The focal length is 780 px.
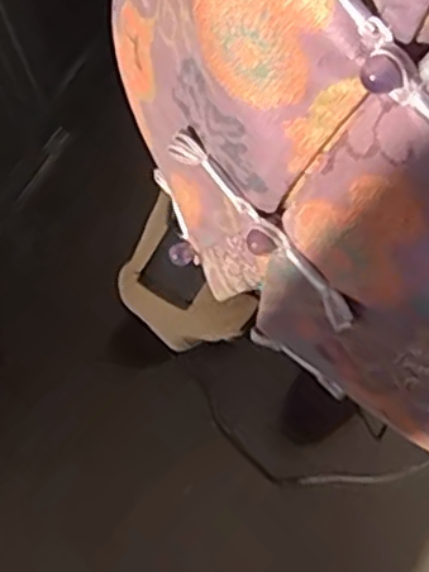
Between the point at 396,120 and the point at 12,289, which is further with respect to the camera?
the point at 12,289

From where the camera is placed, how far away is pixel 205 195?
0.28 meters

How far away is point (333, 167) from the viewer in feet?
0.72

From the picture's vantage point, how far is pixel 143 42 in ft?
0.89

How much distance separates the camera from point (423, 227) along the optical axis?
207 mm

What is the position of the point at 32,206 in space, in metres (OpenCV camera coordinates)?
(-0.312, -0.138, 1.317)

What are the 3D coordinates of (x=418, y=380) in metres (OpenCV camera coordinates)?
(0.064, 0.028, 0.256)

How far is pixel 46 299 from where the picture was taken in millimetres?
1234

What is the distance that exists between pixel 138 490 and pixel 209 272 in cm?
93.4

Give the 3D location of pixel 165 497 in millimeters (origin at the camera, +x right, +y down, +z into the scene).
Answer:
(-73, 301, 1196)

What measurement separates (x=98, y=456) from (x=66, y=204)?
39.8cm

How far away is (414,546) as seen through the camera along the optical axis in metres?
1.24

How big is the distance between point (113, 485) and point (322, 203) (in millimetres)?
1044

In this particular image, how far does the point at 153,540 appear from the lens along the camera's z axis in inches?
46.53

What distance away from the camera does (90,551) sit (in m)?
1.19

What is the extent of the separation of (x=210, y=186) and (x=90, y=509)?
3.332ft

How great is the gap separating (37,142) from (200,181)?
1.13 meters

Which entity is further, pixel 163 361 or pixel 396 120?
pixel 163 361

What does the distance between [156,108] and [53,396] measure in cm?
101.1

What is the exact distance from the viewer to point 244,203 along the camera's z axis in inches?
10.15
